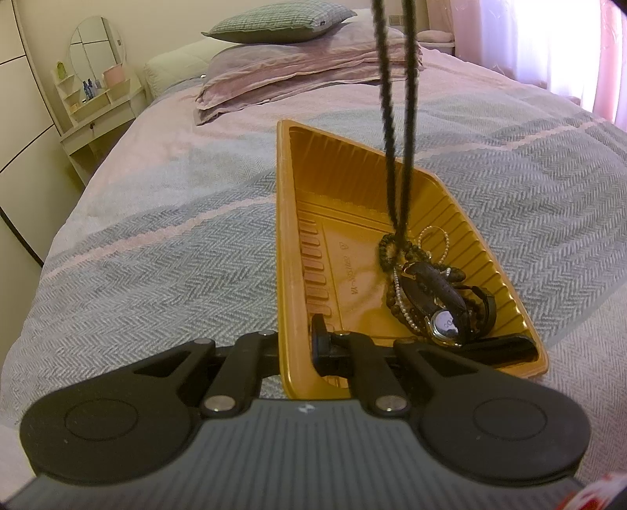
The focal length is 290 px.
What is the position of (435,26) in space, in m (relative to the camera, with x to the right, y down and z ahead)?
(0.955, -1.657, 1.529)

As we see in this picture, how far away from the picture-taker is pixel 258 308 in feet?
0.924

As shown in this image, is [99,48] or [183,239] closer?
[183,239]

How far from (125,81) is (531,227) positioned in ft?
6.797

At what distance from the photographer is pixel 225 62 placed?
0.721 metres

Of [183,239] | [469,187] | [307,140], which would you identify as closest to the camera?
[307,140]

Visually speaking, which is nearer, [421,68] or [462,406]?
[462,406]

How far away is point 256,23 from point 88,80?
1486 mm

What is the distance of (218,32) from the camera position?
743 millimetres

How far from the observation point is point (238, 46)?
78.4cm

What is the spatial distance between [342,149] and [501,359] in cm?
23.5

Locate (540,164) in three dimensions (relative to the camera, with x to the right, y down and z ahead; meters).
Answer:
(0.398, -0.145, 0.363)

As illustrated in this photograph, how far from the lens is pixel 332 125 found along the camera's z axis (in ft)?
1.771

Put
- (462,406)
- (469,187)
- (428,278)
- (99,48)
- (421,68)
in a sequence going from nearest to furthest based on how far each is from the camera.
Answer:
(462,406) < (428,278) < (469,187) < (421,68) < (99,48)

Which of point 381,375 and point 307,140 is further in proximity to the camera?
point 307,140

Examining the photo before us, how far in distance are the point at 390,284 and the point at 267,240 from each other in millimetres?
164

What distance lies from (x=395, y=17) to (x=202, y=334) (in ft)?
7.709

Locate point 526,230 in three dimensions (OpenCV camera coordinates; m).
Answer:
(0.267, -0.023, 0.281)

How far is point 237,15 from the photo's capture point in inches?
28.91

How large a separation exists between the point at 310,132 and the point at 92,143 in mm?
1957

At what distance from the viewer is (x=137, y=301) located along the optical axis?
1.048ft

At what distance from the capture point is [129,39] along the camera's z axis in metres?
1.256

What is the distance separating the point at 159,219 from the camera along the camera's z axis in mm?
427
